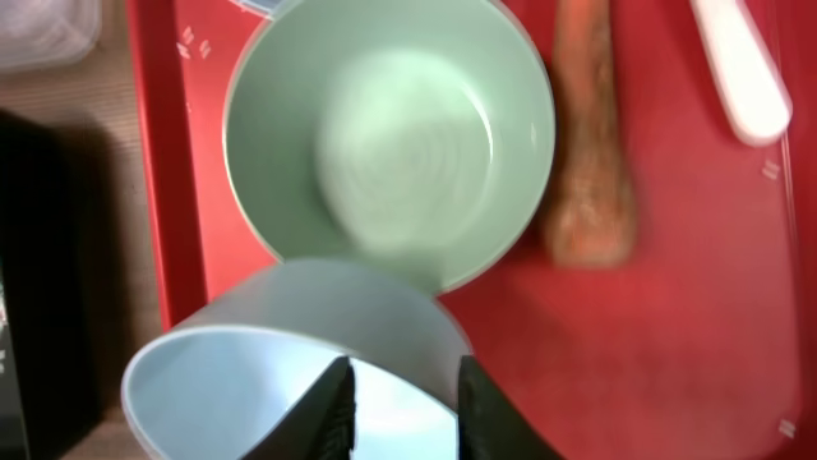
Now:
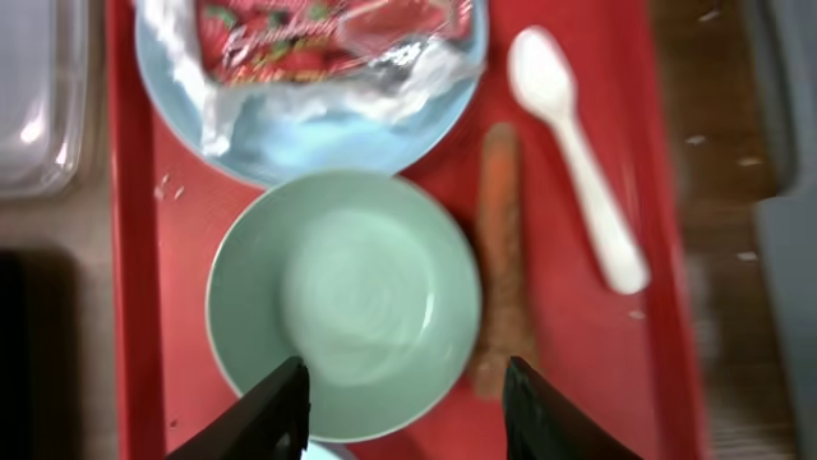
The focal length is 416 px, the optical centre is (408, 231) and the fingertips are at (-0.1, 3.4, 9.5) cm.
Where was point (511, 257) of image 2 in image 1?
[602, 85]
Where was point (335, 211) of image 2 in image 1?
[372, 52]
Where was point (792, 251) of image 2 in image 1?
out of view
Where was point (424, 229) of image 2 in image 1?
[486, 61]
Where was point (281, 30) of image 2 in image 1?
out of view
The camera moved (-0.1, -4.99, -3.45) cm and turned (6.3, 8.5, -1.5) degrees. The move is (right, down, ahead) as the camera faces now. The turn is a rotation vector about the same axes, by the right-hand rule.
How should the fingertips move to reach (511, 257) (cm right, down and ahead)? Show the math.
Match in image 1: (602, 85)
Lens distortion: small
With the camera's turn undone = (602, 85) rotated by (-6.3, -8.5, 1.5) degrees = (530, 145)
Parallax in y = 145 - 257 = -112 px
Pixels from centre = 145 - 231 = -86 px
Depth = (focal length · move down - pixels from centre · move ahead) / parallax = (416 · (-4.99) - (-86) · (-3.45)) / (-112) = (-2075.84 - 296.7) / (-112) = -2372.54 / (-112) = 21.2 cm
Right of the camera = (x - centre x) · depth / focal length = (511 - 408) · 21.2 / 416 = 5.2 cm
Down from the camera = (y - centre y) · depth / focal length = (257 - 231) · 21.2 / 416 = 1.3 cm
From the fingertips = (right, down, depth) - fingertips = (5.2, 1.3, 21.2) - (-0.1, 3.4, 9.5) = (5.3, -2.1, 11.7) cm
If I closed now, would that point be between the fingertips? no
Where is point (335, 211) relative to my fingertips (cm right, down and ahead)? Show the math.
Match in image 1: (372, 52)
Lens distortion: small
With the camera's turn undone = (372, 52) rotated by (-6.3, -8.5, 1.5) degrees = (315, 99)
Parallax in y = 99 - 211 = -112 px
Pixels from centre = 99 - 231 = -132 px
Depth = (focal length · move down - pixels from centre · move ahead) / parallax = (416 · (-4.99) - (-132) · (-3.45)) / (-112) = (-2075.84 - 455.4) / (-112) = -2531.24 / (-112) = 22.6 cm
Right of the camera = (x - centre x) · depth / focal length = (335 - 408) · 22.6 / 416 = -4.0 cm
Down from the camera = (y - centre y) · depth / focal length = (211 - 231) · 22.6 / 416 = -1.1 cm
From the fingertips = (right, down, depth) - fingertips = (-4.0, -1.1, 22.6) - (-0.1, 3.4, 9.5) = (-3.9, -4.5, 13.1) cm
If I closed now, would that point be between the fingertips? no
